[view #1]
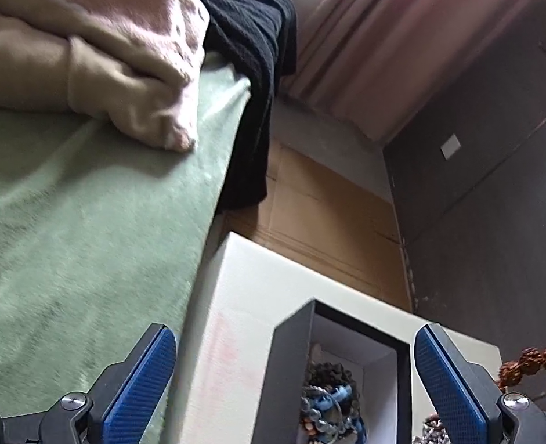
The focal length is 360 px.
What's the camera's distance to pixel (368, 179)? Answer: 153.0 cm
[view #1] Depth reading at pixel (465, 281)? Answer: 96.7 cm
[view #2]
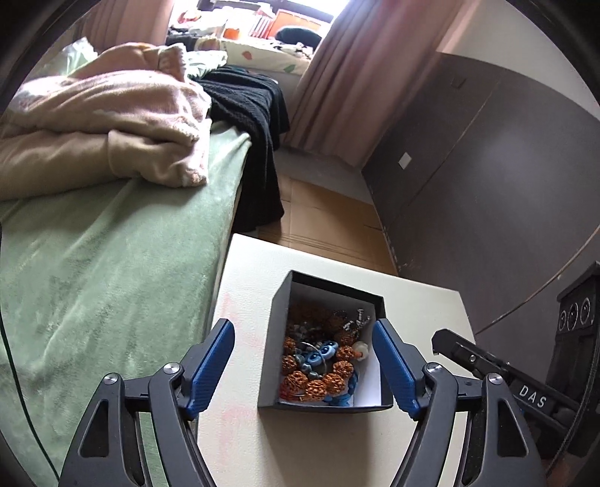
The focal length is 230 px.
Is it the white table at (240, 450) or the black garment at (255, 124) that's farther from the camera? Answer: The black garment
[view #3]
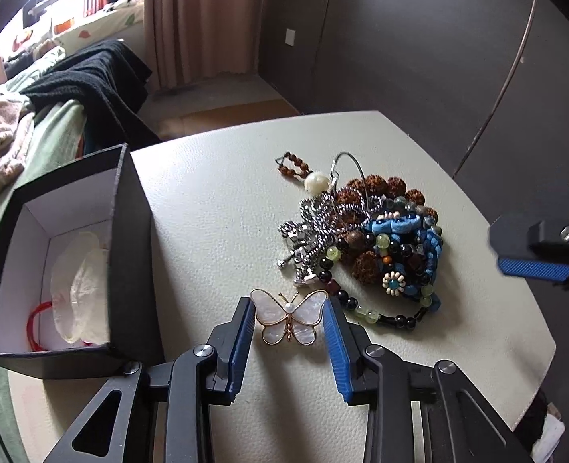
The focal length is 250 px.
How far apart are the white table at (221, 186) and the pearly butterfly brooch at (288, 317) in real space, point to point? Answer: 11.0 cm
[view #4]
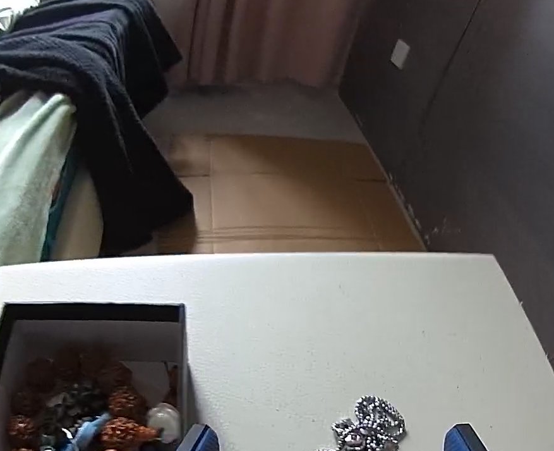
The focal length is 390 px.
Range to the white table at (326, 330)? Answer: 25.2 cm
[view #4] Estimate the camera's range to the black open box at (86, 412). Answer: 16.7 cm
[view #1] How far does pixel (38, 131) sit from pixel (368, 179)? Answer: 141.1 cm
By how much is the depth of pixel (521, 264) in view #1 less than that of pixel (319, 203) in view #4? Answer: 28.7 cm
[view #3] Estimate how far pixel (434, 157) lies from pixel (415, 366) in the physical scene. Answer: 65.0 cm
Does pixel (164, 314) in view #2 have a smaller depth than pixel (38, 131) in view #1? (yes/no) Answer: Yes
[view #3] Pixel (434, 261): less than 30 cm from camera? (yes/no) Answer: Yes
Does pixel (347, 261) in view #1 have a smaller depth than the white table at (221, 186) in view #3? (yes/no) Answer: No
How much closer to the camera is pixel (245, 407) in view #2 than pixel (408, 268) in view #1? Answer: 107.3 cm
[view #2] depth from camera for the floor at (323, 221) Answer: 111.3 cm
